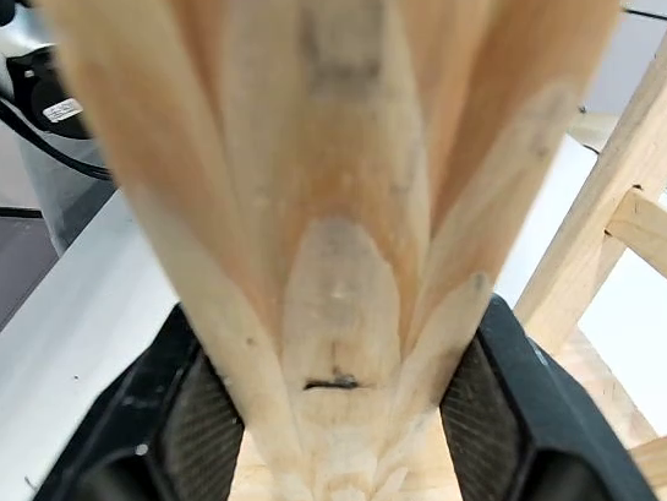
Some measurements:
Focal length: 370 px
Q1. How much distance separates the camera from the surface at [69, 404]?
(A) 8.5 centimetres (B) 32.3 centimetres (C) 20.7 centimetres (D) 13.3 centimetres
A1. (C)

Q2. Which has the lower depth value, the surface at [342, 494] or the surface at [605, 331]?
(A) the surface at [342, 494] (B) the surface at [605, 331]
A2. (A)

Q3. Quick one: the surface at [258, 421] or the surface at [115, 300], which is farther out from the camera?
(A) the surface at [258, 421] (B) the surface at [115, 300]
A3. (B)

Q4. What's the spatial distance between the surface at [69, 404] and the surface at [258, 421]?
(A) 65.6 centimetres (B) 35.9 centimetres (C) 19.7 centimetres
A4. (C)

